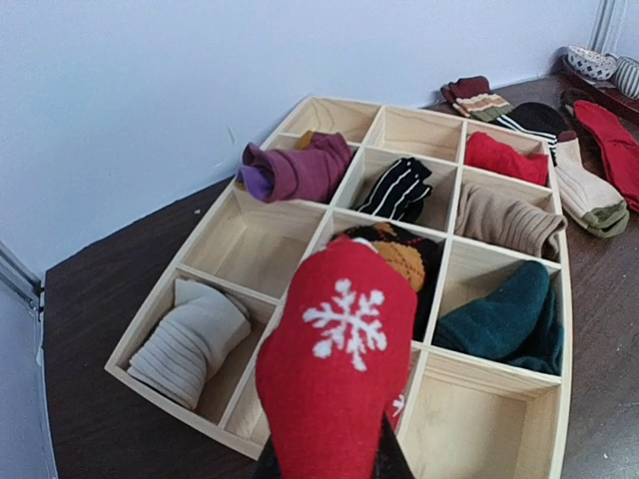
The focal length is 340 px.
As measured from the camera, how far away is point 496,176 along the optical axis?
0.252 metres

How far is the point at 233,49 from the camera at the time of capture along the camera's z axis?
0.901 ft

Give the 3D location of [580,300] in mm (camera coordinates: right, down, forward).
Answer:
(213, 44, 227)

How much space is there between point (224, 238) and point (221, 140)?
13.2cm

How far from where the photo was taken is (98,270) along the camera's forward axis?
288 mm

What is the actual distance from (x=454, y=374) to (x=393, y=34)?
37.1 centimetres

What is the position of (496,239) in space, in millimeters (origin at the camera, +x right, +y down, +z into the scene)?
(122, -7, 223)

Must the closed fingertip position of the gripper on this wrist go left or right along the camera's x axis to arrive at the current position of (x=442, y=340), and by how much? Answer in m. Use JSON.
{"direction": "right", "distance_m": 0.066}

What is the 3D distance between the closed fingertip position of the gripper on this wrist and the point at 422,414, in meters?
0.124

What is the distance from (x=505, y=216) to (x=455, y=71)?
1.061ft

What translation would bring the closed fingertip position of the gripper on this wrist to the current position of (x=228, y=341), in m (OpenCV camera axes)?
(-0.066, 0.007, 0.110)

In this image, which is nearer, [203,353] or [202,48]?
[203,353]

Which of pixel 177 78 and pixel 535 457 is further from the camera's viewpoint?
pixel 177 78

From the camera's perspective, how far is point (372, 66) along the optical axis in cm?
36.4

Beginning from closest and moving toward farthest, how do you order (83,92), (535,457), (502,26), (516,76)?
1. (535,457)
2. (83,92)
3. (502,26)
4. (516,76)

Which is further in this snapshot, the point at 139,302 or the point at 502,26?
the point at 502,26

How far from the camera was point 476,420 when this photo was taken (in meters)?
0.182

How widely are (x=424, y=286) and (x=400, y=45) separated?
318 mm

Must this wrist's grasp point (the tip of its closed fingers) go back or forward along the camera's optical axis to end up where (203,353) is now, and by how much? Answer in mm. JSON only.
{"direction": "forward", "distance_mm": 100}

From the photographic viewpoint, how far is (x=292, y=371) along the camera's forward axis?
0.072m

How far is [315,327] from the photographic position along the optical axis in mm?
79

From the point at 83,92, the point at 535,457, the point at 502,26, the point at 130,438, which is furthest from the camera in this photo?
the point at 502,26

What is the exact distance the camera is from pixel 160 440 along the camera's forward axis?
0.189 m

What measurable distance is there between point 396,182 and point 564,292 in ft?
0.503

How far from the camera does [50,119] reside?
218mm

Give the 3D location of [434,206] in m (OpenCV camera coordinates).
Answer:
(0.092, -0.038, 0.279)
